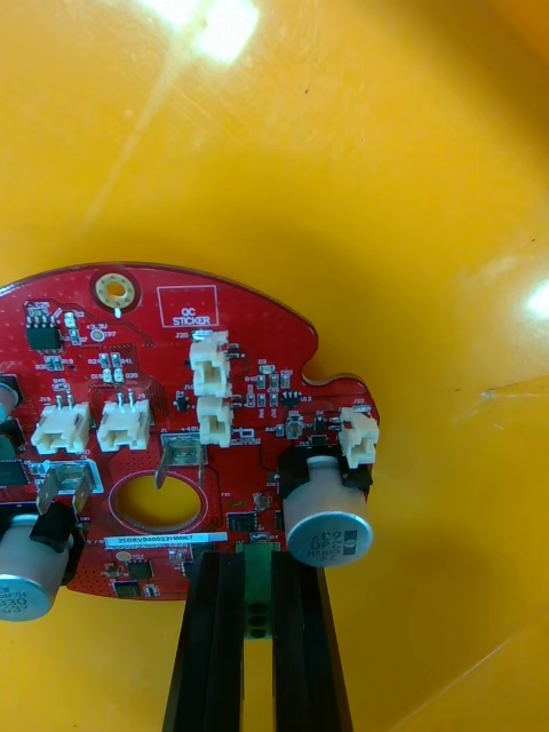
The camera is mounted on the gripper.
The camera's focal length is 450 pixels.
What's the 3D distance the spot at 128,379 to the spot at 96,46? Use a full sentence.
Answer: The spot at 96,46 lies at a distance from the spot at 128,379 of about 2.1 in.
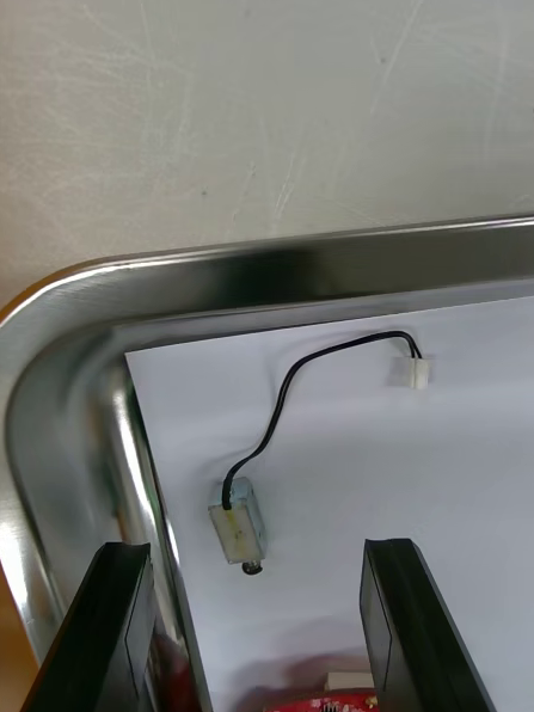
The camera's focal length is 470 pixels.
What's the 3D distance the spot at 44,289 to the spot at 439,434? Use a full sentence.
Answer: The spot at 439,434 lies at a distance from the spot at 44,289 of about 4.2 in.
